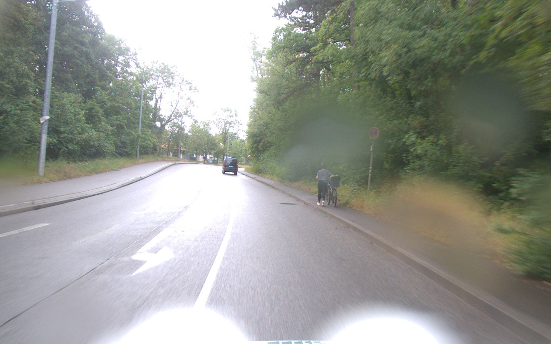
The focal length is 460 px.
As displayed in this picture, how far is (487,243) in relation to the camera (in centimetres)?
822

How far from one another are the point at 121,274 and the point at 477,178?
933 cm

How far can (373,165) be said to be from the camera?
61.9ft

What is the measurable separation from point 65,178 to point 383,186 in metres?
17.2

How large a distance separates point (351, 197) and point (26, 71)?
1859 centimetres

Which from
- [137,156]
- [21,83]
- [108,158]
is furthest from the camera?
[137,156]

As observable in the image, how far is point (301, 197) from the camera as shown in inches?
854

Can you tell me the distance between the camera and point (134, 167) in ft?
138

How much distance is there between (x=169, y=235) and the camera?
403 inches

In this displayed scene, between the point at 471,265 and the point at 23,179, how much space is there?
19.1m

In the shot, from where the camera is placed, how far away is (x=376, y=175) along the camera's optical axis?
18888 mm

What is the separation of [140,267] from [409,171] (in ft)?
41.5

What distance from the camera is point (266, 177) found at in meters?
43.4

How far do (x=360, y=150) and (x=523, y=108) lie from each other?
6589 mm

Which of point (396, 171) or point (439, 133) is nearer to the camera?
point (439, 133)

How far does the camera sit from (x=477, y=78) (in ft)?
43.9

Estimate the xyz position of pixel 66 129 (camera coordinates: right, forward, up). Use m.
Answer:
(-15.05, 32.59, 2.67)

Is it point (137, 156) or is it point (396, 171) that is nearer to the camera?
point (396, 171)

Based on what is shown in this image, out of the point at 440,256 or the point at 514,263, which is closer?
the point at 514,263

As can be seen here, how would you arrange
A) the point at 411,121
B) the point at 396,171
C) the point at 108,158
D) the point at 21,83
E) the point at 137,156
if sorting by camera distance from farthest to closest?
the point at 137,156 → the point at 108,158 → the point at 21,83 → the point at 396,171 → the point at 411,121

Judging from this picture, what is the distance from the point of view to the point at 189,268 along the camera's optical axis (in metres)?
7.09

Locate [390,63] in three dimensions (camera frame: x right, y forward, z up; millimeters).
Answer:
(3056, 12827, 2790)

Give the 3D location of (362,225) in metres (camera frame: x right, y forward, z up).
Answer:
(2.11, 11.93, -1.37)
